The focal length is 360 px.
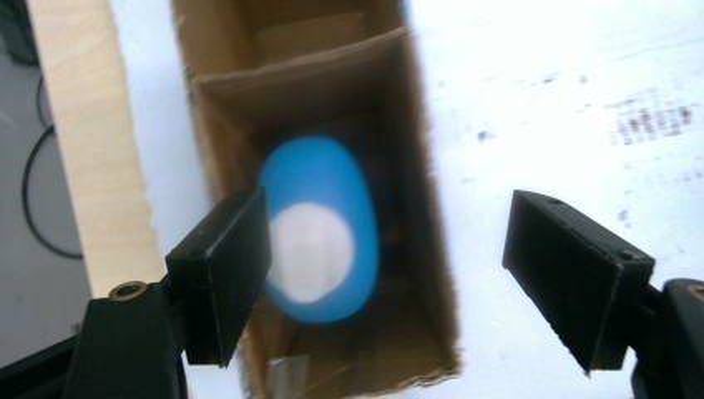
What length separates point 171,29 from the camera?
322 millimetres

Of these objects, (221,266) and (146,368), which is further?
(221,266)

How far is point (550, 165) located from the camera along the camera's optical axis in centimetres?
31.7

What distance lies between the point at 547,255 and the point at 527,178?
25.8cm

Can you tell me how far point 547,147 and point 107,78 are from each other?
16.11 inches

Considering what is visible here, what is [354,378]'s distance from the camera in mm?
178

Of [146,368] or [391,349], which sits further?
[391,349]

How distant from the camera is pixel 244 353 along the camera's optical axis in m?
0.160

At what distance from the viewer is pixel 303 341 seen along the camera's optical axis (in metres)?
0.226

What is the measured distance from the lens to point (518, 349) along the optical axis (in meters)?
0.319

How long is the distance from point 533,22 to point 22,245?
4.332 ft

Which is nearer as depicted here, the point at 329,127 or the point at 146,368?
the point at 146,368

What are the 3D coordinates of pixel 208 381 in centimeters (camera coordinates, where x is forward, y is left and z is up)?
(32.4, 13.0, -16.4)

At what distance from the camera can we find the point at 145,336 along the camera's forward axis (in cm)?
5.5

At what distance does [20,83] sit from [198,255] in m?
1.335

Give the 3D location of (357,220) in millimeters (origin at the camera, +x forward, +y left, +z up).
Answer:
(142, -2, -8)

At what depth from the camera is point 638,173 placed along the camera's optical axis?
31.6 cm
